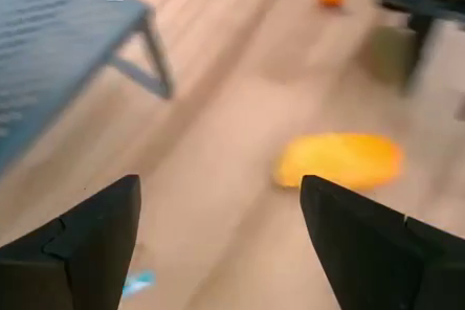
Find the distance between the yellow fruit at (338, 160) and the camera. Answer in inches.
12.6 inches.
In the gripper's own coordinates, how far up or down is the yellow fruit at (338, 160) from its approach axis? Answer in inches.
Down: 3.1 inches.
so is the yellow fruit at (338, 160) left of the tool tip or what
No.
